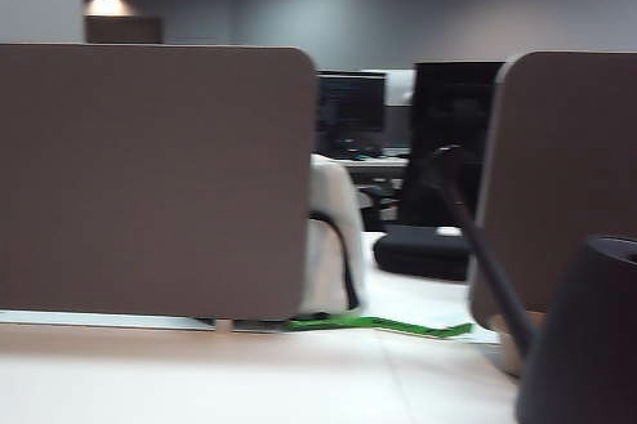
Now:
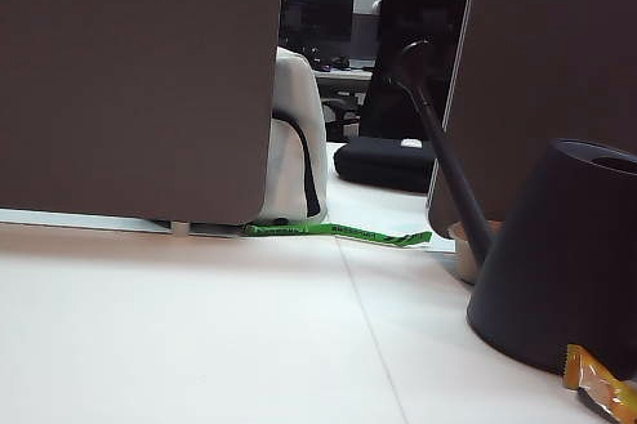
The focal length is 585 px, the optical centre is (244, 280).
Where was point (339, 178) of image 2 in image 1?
[379, 268]
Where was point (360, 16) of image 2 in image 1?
[392, 107]
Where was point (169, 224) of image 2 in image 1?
[212, 322]
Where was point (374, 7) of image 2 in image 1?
[406, 98]
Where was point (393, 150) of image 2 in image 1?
[432, 240]
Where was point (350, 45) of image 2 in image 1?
[383, 135]
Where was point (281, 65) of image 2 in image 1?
[316, 170]
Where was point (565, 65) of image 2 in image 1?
[593, 160]
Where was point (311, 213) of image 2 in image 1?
[351, 306]
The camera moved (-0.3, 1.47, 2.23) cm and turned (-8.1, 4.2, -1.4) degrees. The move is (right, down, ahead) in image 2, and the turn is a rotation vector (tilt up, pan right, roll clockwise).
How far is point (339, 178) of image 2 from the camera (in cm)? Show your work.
Match in image 1: (379, 268)
Lens distortion: small
Corrected for the turn = (379, 268) rotated by (8.1, -4.2, 1.4) degrees = (337, 188)
Parallax in y = 188 - 178 = 10 px
Pixels from centre = 188 - 280 = -92 px
Depth = (focal length * move down - pixels from centre * move ahead) / parallax = (585 * 1.47 - (-92) * 2.23) / 10 = (859.95 - (-205.16)) / 10 = 1065.11 / 10 = 106.5 cm
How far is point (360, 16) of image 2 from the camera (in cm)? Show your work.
Match in image 1: (392, 107)
Lens distortion: small
Corrected for the turn = (392, 107) rotated by (8.1, -4.2, 1.4) degrees = (359, 20)
Parallax in y = 20 - 16 = 4 px, too small to triangulate
Estimated depth: about 374.4 cm
